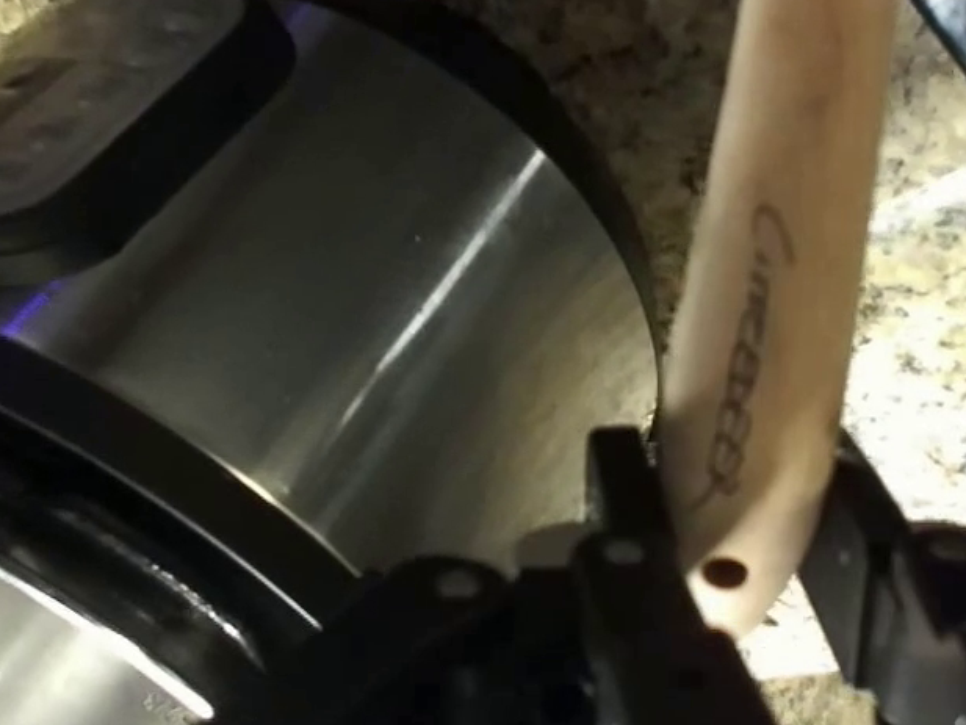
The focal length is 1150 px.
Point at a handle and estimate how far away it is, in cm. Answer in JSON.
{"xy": [755, 375], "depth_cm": 15.1}
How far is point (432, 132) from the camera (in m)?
0.31
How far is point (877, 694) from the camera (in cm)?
13.8
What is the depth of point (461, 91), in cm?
31.6
